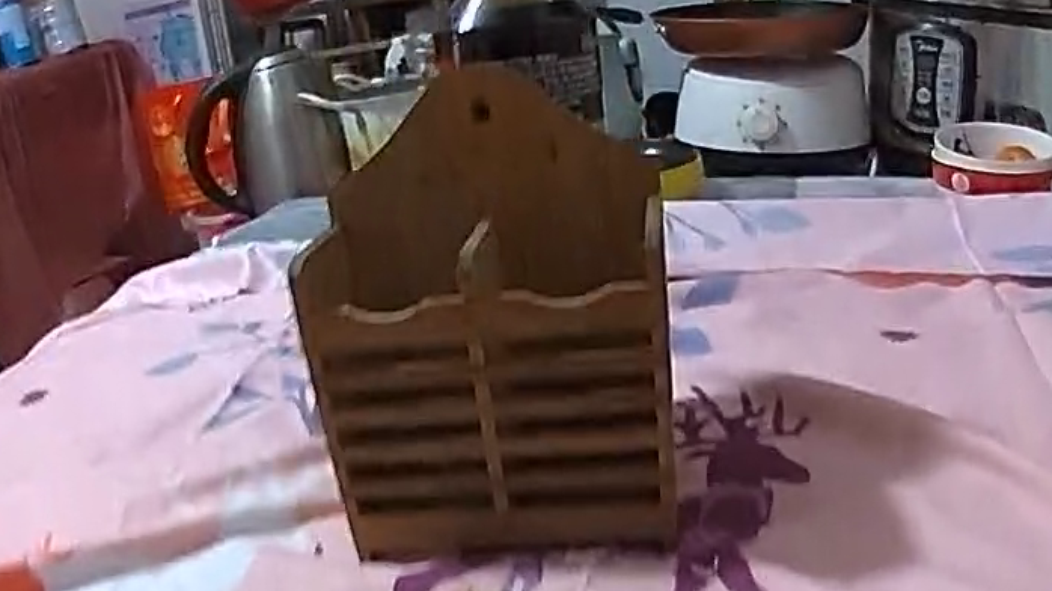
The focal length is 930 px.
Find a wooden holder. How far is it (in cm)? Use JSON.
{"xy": [483, 323], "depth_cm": 34.7}
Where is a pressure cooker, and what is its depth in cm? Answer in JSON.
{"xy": [969, 36], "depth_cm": 84.7}
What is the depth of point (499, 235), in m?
0.388
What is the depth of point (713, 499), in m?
0.406
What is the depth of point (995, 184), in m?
0.694
